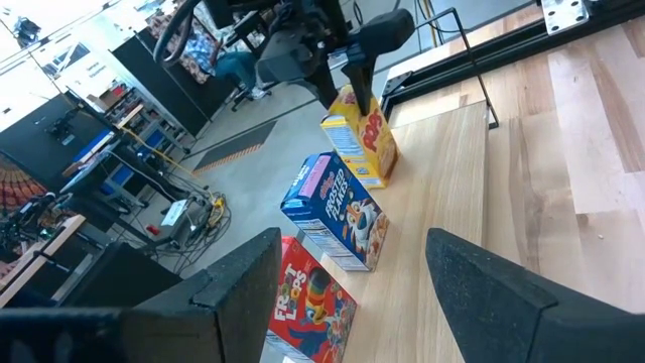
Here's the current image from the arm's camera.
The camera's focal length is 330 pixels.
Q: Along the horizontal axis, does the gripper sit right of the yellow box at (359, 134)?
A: no
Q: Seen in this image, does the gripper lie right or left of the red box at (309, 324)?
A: right
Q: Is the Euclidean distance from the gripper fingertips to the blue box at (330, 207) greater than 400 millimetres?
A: no
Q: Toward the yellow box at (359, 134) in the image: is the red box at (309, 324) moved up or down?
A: up
